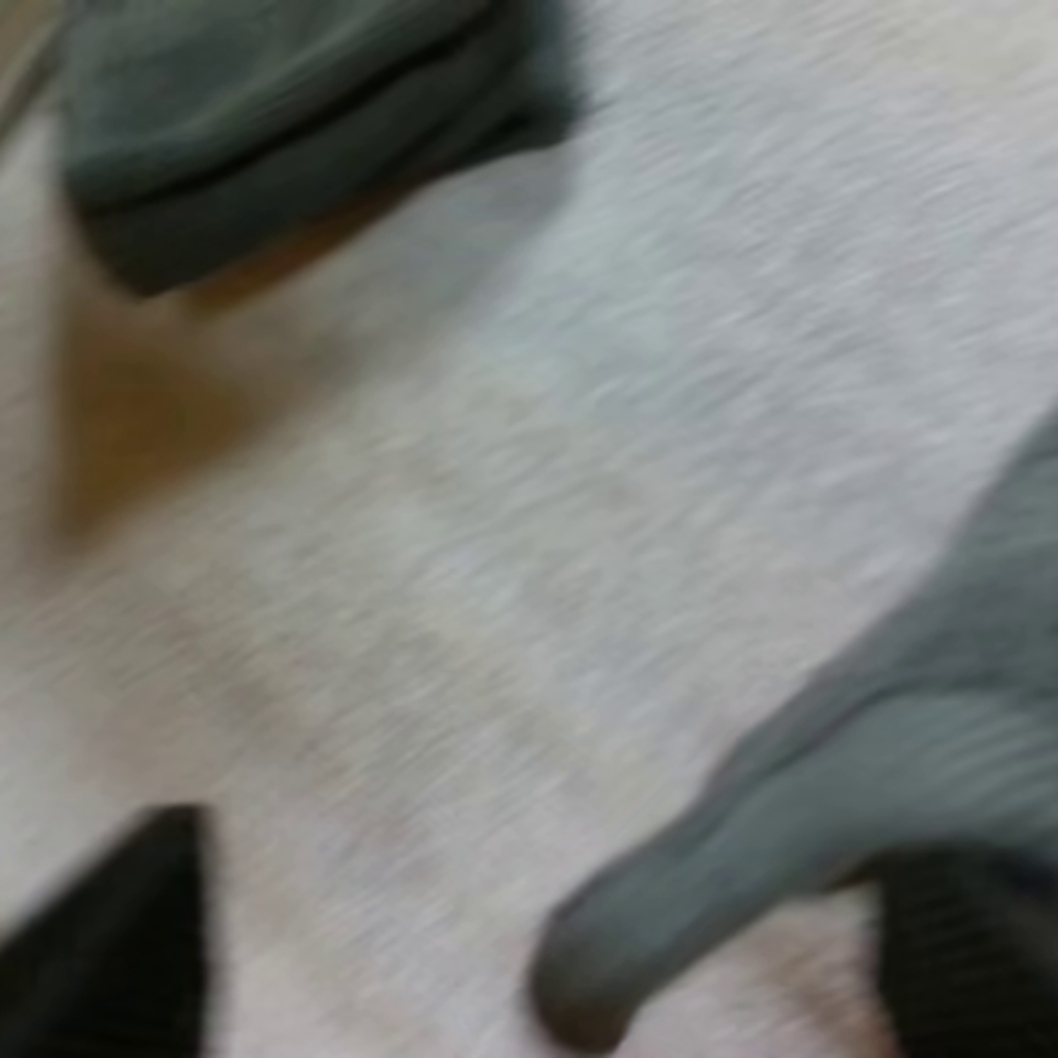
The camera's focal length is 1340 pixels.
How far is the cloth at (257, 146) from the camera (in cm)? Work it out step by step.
True size ≈ 13.2 cm
Edge pixels: (65, 146), (534, 146)
Apparent size = 534 - 65 = 469 px
Distance = focal length · true size / apparent size = 1340 · 13.2 / 469 = 37.7 cm
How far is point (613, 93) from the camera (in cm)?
37.9
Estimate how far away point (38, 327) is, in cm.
46.3
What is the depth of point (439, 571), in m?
0.36
